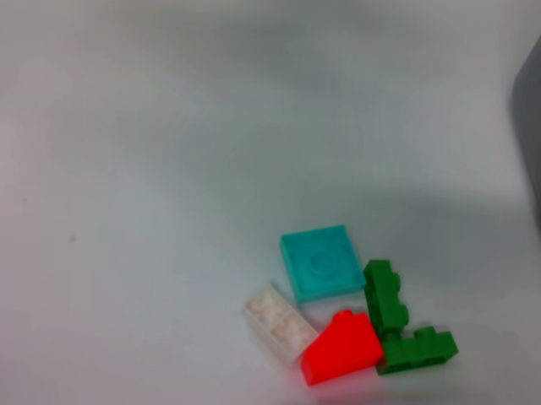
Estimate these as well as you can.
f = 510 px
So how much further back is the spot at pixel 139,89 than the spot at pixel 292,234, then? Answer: 2.1 in
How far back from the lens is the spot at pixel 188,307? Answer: 8.8 in
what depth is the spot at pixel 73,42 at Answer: 12.1 in
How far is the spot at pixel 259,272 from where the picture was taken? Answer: 9.3 in
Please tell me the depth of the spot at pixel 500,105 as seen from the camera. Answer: 12.5 in
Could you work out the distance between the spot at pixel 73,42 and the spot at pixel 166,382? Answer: 8.2 in
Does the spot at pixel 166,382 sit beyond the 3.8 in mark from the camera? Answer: yes
